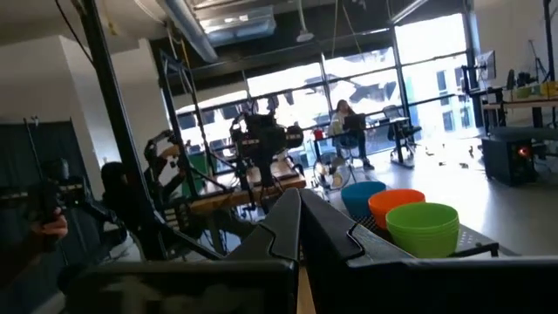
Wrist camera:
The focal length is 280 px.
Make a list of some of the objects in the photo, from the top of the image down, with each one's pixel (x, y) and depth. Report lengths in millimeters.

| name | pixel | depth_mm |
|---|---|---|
| computer monitor | [486, 63] | 3957 |
| wooden table | [493, 112] | 3601 |
| computer monitor | [355, 122] | 4730 |
| wooden table | [395, 122] | 4877 |
| office chair | [406, 131] | 4887 |
| office chair | [350, 144] | 4834 |
| black computer case | [509, 160] | 3093 |
| wooden table | [280, 169] | 2206 |
| blue plastic bowl | [356, 196] | 706 |
| orange plastic bowl | [379, 204] | 669 |
| green plastic bowl | [419, 217] | 559 |
| green plastic bowl | [440, 246] | 462 |

